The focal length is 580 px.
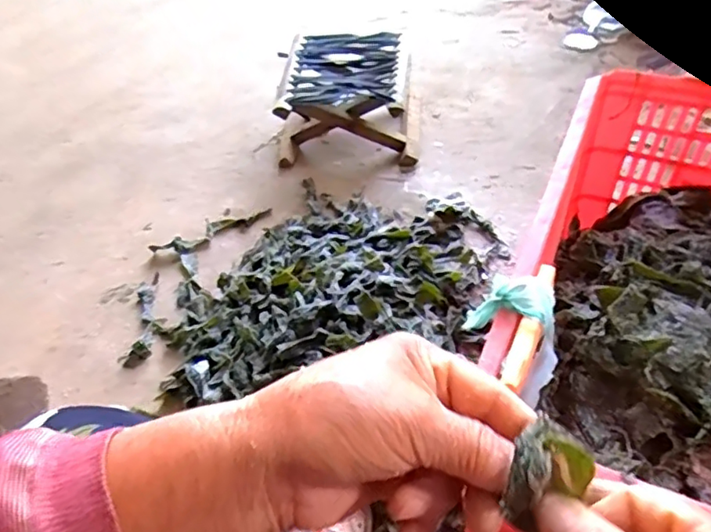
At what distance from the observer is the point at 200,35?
5.257 feet

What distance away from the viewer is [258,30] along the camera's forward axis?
1.729 m

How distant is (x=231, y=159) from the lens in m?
1.129

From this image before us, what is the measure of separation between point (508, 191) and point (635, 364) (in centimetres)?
51.5

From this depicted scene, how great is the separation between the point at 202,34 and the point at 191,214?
81.6 cm

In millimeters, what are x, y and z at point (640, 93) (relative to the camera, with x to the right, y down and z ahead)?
(342, -207, 695)

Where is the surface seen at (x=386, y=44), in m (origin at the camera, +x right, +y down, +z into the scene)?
(0.059, -0.422, 1.102)

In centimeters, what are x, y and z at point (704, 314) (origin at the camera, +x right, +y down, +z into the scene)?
(34.5, 4.8, 57.3)

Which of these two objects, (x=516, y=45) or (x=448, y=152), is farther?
(x=516, y=45)

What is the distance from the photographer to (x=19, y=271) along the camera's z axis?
0.983 meters

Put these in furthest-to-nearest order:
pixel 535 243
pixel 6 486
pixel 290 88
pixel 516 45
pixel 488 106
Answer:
pixel 516 45 → pixel 488 106 → pixel 290 88 → pixel 535 243 → pixel 6 486

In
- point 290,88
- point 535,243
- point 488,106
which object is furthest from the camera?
point 488,106

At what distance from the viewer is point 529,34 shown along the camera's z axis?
136.6 cm

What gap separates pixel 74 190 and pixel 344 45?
588 mm

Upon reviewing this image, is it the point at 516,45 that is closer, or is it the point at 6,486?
the point at 6,486

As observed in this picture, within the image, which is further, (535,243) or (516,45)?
(516,45)

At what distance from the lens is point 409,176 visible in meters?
1.048

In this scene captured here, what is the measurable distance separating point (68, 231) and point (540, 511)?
40.65 inches

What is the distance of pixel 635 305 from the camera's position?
1.883 ft

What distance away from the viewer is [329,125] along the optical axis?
1068 millimetres

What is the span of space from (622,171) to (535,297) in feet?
1.430

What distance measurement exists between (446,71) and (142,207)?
0.697 metres

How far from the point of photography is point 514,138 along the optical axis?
113.9 cm
